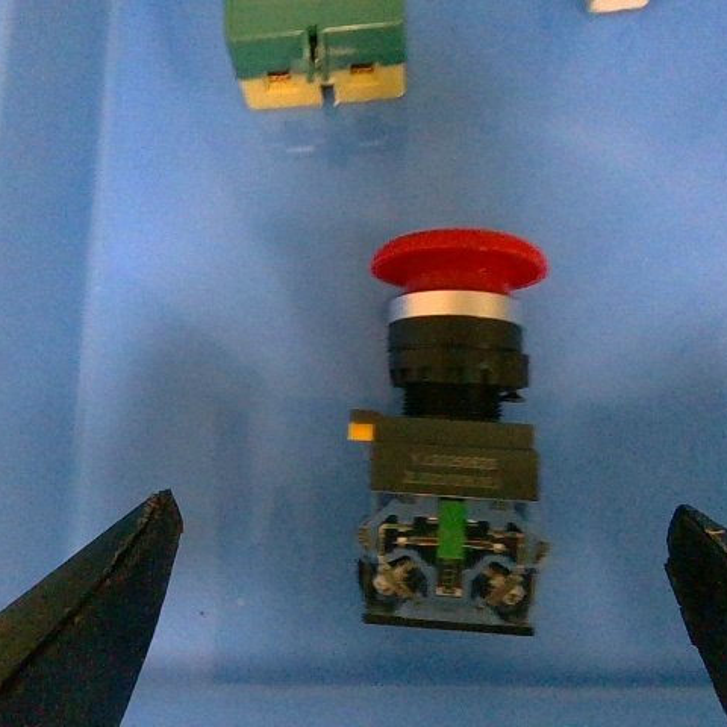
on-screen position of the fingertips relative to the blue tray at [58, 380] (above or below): below
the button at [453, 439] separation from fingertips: 2 cm
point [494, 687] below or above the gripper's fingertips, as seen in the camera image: below
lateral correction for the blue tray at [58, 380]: 8 cm left
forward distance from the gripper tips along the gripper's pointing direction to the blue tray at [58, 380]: 5 cm
